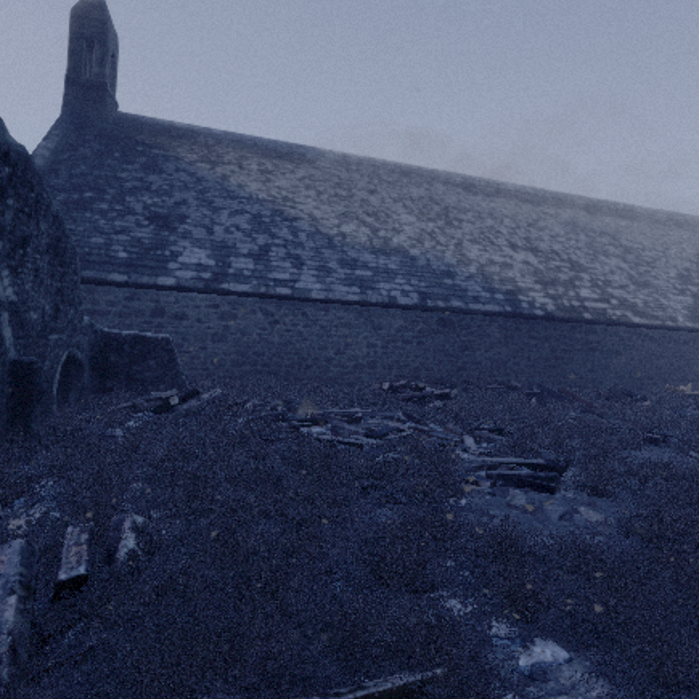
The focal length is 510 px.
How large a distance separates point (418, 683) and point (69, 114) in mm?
20586

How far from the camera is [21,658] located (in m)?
3.39

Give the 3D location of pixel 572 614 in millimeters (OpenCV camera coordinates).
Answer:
(1838, 2162, 4125)

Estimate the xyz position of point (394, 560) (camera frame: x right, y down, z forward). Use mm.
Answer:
(431, 1913, 4763)

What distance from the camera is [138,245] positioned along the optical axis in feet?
49.0

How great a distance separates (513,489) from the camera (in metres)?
7.65

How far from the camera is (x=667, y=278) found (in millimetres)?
20632

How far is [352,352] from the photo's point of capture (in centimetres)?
1563

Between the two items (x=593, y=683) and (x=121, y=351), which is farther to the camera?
(x=121, y=351)

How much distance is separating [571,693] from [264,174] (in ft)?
59.9

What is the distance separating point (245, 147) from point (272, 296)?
329 inches

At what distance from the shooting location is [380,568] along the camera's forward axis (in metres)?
4.80

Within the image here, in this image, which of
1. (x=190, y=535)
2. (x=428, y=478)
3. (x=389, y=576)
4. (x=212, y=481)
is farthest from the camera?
(x=428, y=478)

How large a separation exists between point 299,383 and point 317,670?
12.0m

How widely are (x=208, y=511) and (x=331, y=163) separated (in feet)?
58.1

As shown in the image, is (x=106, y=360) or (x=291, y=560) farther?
(x=106, y=360)

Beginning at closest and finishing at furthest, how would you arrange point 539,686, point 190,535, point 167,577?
point 539,686 → point 167,577 → point 190,535

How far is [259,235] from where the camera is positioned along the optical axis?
53.7ft

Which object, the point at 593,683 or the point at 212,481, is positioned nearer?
the point at 593,683

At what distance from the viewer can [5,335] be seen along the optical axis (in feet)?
25.3

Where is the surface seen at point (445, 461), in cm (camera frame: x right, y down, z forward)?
(149, 169, 775)

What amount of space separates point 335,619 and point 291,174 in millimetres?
17900

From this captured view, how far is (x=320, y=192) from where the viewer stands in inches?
744
